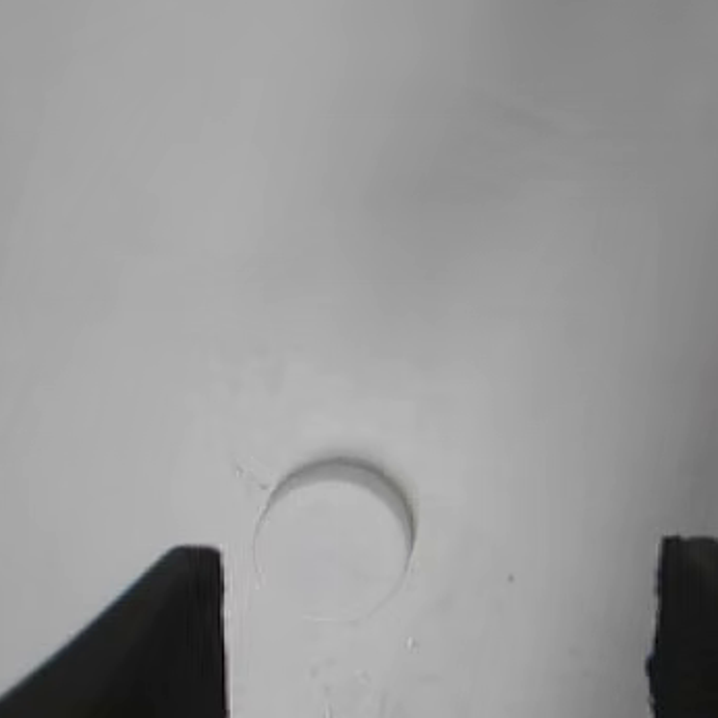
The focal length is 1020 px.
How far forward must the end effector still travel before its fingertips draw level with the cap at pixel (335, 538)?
About 12.2 cm.
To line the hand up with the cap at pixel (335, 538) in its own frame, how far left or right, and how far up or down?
Left 2.6 cm, down 6.4 cm.
